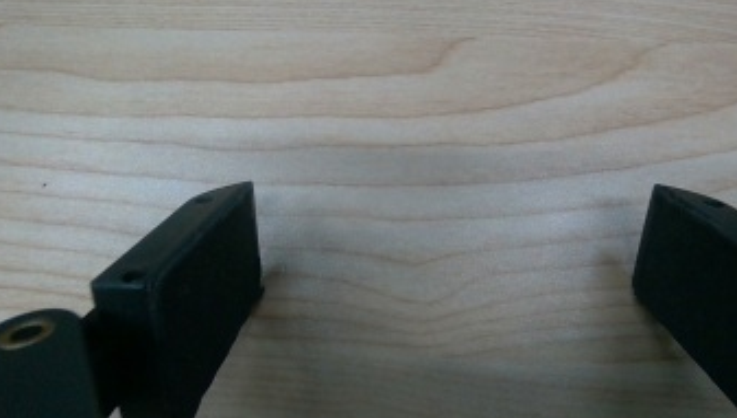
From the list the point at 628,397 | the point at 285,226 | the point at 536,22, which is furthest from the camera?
the point at 536,22

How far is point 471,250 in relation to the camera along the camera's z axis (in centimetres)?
10.4

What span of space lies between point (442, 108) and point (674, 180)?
2.31 inches

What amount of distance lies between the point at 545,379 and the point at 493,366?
0.034ft

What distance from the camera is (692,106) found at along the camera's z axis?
0.12 metres

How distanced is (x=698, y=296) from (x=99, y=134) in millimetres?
135

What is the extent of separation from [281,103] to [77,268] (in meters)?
0.06

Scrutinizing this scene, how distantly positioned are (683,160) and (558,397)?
66mm

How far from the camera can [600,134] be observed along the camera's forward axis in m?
0.12

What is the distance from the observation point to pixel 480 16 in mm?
135

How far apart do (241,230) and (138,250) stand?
0.061ft

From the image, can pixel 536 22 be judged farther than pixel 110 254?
Yes

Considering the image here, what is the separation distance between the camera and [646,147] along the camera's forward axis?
0.11 m

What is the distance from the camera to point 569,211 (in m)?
0.11

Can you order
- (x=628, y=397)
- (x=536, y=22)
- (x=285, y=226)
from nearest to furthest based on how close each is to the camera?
(x=628, y=397)
(x=285, y=226)
(x=536, y=22)

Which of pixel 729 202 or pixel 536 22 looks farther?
pixel 536 22

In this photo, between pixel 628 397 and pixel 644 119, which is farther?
pixel 644 119

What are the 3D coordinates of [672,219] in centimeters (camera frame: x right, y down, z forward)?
(5.1, 0.2, 7.6)

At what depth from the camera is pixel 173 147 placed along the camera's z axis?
0.397ft

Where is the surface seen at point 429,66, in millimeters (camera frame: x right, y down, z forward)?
(17, -39, 127)

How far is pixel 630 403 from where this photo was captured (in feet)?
0.29

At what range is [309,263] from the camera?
106 millimetres

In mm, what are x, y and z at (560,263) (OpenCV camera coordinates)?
(42, 12, 102)
